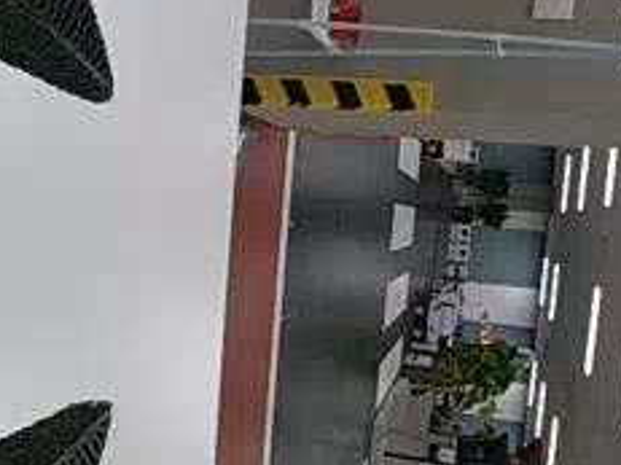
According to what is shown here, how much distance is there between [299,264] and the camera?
11.591 feet

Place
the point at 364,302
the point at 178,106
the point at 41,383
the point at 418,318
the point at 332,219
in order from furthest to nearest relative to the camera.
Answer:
1. the point at 418,318
2. the point at 364,302
3. the point at 332,219
4. the point at 178,106
5. the point at 41,383

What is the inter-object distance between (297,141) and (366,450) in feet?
13.73

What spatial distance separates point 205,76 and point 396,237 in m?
6.74

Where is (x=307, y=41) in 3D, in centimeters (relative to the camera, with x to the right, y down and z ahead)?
(-0.5, -66.2, 204.5)

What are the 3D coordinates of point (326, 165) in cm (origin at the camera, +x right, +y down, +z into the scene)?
(11.5, -44.2, 387.4)

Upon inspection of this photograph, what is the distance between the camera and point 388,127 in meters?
2.49

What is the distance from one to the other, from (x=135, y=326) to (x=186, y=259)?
71mm

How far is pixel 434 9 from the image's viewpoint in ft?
6.44

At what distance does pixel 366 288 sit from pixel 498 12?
3.85m

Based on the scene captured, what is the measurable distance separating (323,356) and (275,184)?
5.544 ft

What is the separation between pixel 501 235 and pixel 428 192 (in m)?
4.81

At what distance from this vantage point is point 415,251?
887.0 cm

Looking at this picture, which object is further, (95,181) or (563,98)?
(563,98)

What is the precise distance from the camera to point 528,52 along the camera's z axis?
1.77 m

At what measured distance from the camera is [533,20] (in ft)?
6.12

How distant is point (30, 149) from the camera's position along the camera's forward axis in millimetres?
290

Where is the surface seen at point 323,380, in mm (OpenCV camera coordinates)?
(107, 1096, 4279)

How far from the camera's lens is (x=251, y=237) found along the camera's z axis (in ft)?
9.16

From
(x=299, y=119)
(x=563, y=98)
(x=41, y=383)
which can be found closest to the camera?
(x=41, y=383)

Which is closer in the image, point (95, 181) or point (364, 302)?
point (95, 181)

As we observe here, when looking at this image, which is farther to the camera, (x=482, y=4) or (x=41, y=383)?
(x=482, y=4)

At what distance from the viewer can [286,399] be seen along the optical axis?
3.49m
